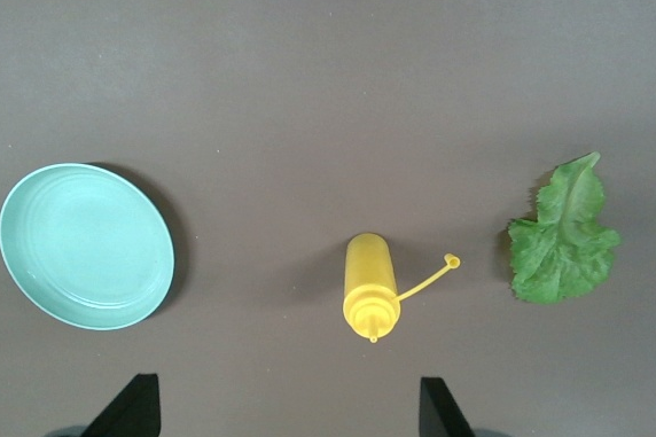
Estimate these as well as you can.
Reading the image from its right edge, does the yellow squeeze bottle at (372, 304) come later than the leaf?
Yes
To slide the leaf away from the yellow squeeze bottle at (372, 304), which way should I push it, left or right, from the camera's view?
Right
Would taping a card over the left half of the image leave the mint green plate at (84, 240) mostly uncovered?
No
